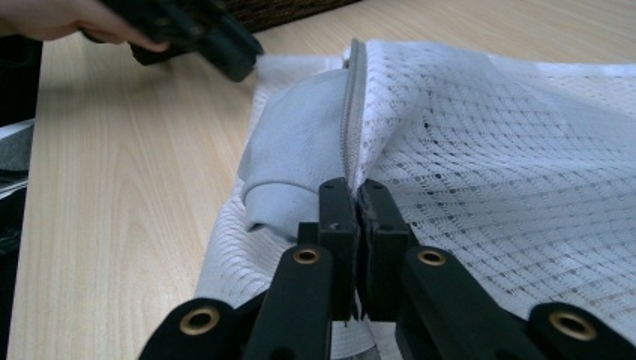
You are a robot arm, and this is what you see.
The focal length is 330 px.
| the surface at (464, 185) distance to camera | 6.3 in |
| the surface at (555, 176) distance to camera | 6.5 in |
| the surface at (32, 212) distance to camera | 8.8 in |
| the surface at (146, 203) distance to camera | 8.7 in |
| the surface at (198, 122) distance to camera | 10.7 in |
